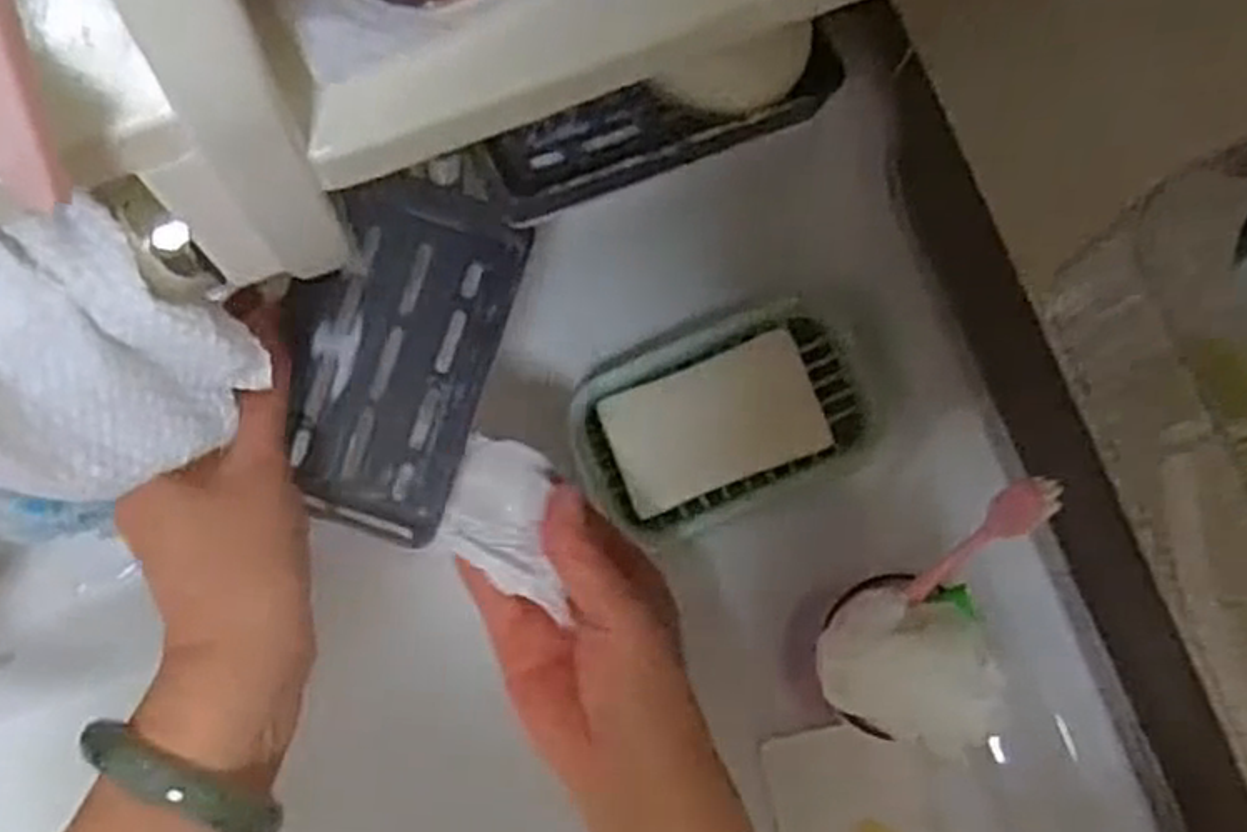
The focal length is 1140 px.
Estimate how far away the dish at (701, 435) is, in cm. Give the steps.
Edges: (582, 478), (846, 352)
Actual span ≈ 13.7 cm
Span in the image = sqrt((846 - 582)^2 + (478 - 352)^2) = 293 px
Distance = focal length * actual span / span in the image = 1140 * 13.7 / 293 = 53.3 cm
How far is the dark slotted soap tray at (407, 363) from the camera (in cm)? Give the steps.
Edges: (440, 187), (330, 518)
Actual span ≈ 13.0 cm
Span in the image = sqrt((440 - 330)^2 + (518 - 187)^2) = 349 px
Distance = focal length * actual span / span in the image = 1140 * 13.0 / 349 = 42.5 cm
